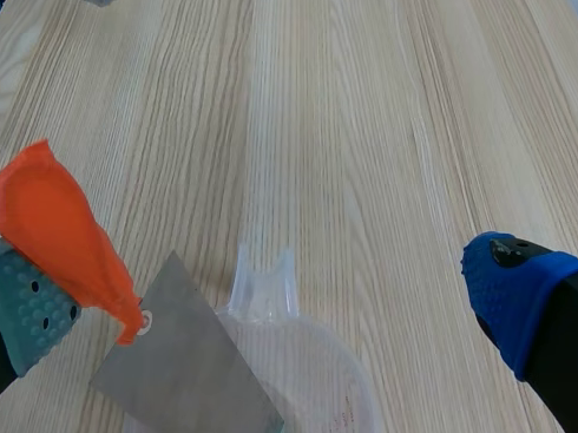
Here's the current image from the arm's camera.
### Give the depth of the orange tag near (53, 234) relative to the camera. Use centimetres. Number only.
9.3

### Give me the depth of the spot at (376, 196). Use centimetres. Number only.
34.6

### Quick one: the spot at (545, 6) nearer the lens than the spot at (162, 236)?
No.

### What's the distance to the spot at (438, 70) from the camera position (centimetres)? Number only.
44.5

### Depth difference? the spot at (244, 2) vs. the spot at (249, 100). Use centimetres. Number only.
7.2

